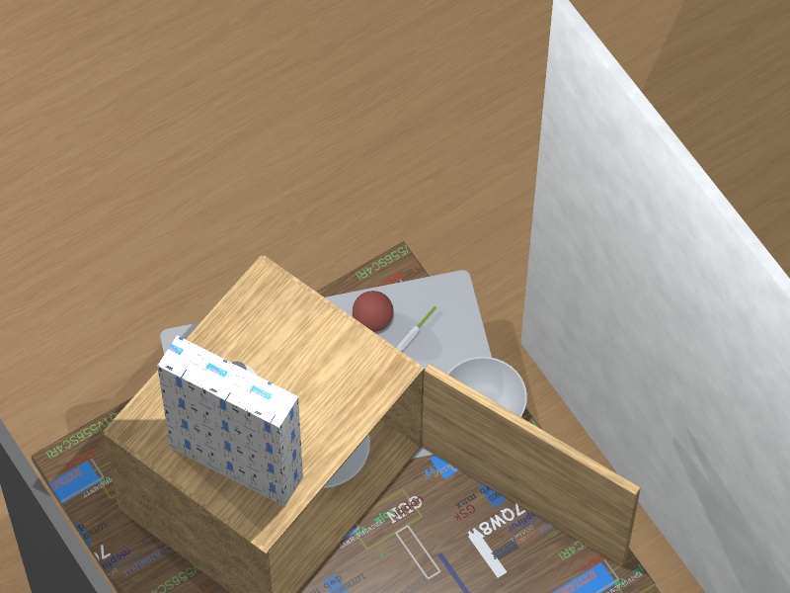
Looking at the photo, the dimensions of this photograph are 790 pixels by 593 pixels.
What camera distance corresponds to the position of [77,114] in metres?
5.881

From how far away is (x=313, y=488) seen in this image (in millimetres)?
4436

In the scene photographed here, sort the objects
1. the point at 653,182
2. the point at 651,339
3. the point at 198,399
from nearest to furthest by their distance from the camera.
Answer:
1. the point at 198,399
2. the point at 653,182
3. the point at 651,339

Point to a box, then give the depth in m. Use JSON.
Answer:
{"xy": [231, 420], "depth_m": 4.239}

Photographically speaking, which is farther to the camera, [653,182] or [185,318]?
[185,318]

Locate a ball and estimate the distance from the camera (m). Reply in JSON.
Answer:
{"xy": [373, 310], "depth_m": 4.820}

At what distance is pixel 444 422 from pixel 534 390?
994 millimetres

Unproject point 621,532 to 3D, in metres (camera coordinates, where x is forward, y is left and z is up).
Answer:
(4.580, -0.345, -0.358)

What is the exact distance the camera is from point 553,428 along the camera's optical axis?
5.584 metres

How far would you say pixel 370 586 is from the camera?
4678 mm

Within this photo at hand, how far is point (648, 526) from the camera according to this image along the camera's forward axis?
549.7cm

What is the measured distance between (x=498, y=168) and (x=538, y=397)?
493mm

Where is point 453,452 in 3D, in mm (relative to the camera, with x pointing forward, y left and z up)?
(4718, -92, -244)

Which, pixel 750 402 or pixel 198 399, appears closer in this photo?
pixel 198 399

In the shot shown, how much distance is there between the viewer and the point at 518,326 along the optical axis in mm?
5678

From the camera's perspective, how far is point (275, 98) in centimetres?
589.9

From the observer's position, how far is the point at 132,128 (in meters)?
5.867

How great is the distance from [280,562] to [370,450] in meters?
0.237

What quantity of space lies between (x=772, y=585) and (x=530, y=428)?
802 millimetres
